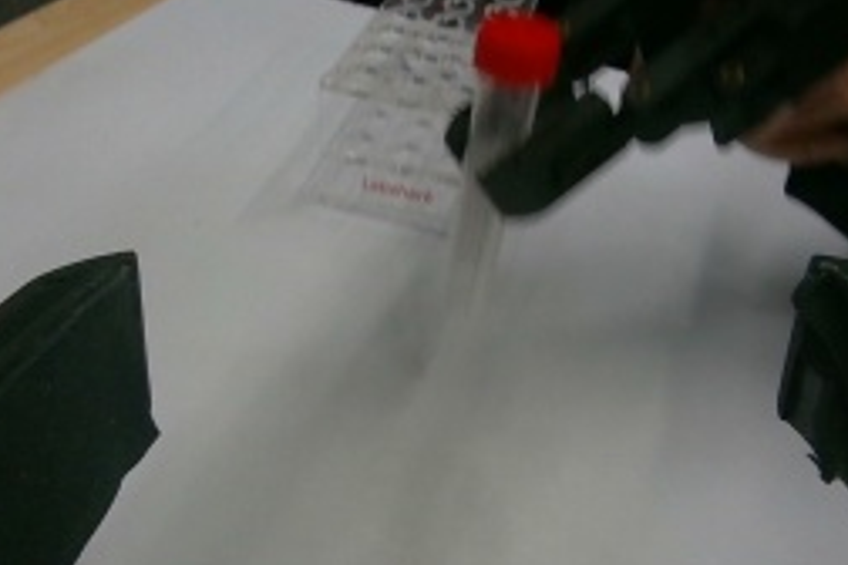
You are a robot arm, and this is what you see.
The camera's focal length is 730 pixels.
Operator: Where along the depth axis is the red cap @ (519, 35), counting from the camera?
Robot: 18.0 centimeters from the camera.
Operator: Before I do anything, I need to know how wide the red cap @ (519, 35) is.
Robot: Best guess: 2.1 centimeters.
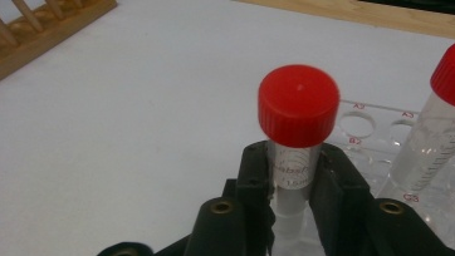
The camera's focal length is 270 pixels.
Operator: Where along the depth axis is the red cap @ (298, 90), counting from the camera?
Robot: 6.0 centimeters from the camera.
